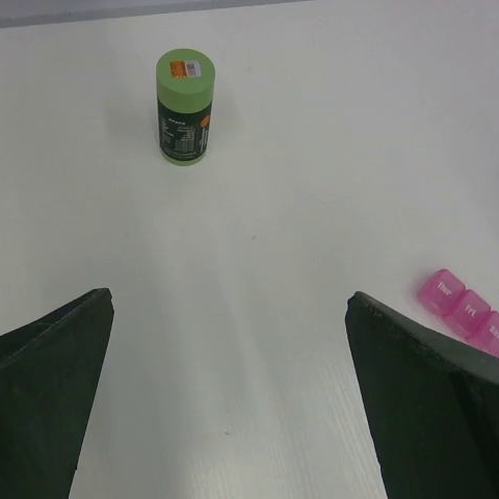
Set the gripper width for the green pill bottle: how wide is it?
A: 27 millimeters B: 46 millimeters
B
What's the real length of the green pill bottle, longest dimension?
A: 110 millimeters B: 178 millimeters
A
